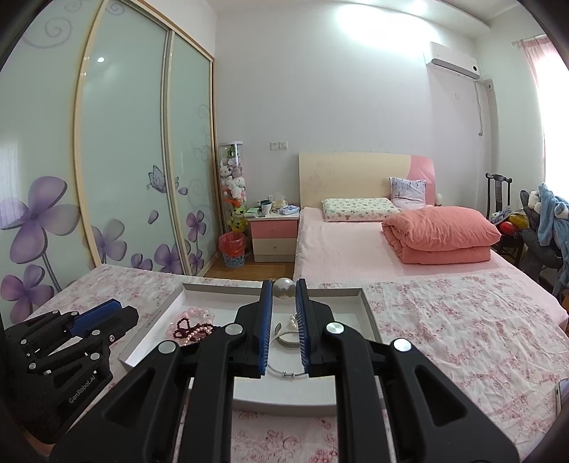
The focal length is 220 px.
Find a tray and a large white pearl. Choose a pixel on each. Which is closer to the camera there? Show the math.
Tray: pixel (368, 313), depth ≈ 28.7 cm
Large white pearl: pixel (284, 287), depth ≈ 11.8 cm
Comparison: 11.8 < 28.7
Answer: large white pearl
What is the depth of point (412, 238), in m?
0.97
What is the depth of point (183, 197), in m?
1.61
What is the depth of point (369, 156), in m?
1.97
